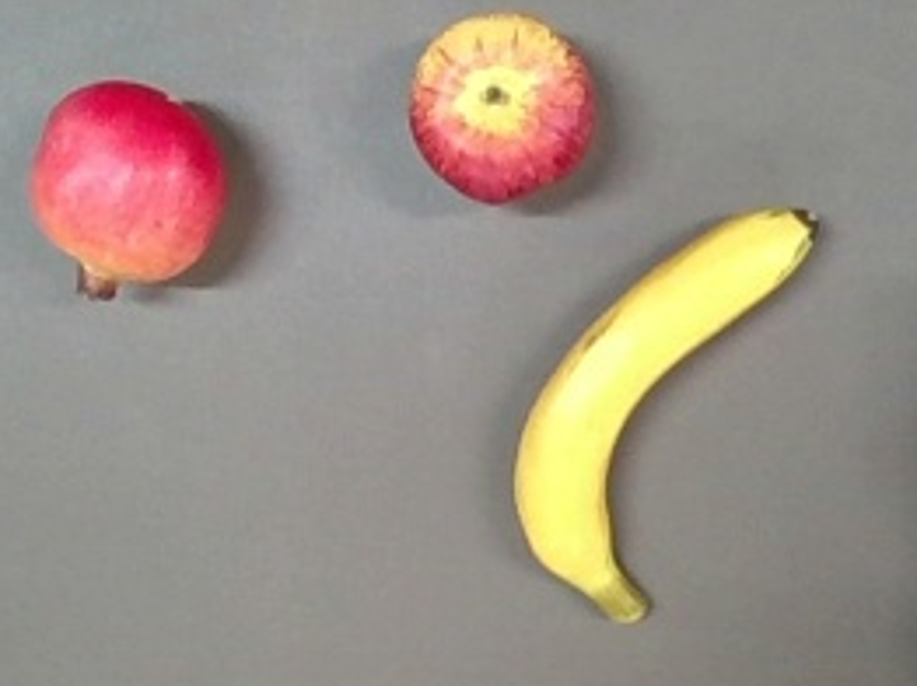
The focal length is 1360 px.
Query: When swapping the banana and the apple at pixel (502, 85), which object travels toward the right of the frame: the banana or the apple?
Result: the apple
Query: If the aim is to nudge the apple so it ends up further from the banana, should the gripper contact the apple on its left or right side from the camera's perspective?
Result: right
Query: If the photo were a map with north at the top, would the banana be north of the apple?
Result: no
